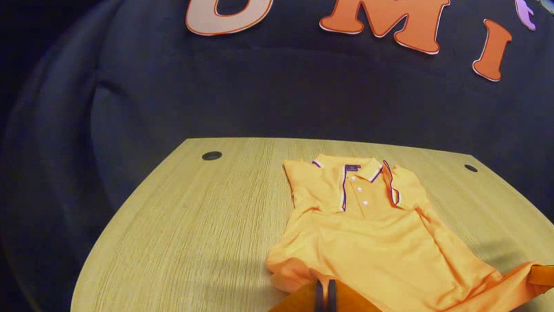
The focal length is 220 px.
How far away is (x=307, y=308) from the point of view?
8.8 centimetres

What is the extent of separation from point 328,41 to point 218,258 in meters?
0.627

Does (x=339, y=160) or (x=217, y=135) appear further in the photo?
(x=217, y=135)

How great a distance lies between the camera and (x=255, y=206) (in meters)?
0.392

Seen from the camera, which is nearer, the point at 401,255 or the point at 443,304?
the point at 443,304

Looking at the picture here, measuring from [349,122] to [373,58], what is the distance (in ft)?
0.810

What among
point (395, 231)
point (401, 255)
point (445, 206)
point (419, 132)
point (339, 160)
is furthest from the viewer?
point (419, 132)

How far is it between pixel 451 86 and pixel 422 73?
0.121 m

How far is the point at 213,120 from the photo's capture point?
68.1cm

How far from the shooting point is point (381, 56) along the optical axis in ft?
1.753

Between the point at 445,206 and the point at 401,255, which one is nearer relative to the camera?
the point at 401,255

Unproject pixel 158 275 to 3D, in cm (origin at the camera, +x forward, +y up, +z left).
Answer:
(24.3, -17.8, 18.6)

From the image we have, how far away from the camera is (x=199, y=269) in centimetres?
26.0

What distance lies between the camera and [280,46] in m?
0.556

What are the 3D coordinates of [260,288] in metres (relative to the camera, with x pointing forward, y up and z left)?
(0.231, -0.185, 0.030)

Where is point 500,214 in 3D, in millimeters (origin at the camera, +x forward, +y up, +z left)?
(313, -133, -543)

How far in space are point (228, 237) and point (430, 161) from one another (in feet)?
2.109

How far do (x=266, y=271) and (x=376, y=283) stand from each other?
0.151 m

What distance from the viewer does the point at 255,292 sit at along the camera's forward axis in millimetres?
226

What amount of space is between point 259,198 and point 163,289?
0.259 m

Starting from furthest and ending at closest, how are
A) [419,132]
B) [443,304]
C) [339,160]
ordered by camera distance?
[419,132] > [339,160] > [443,304]

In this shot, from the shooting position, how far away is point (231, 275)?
0.252 metres

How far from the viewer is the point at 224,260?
0.277m
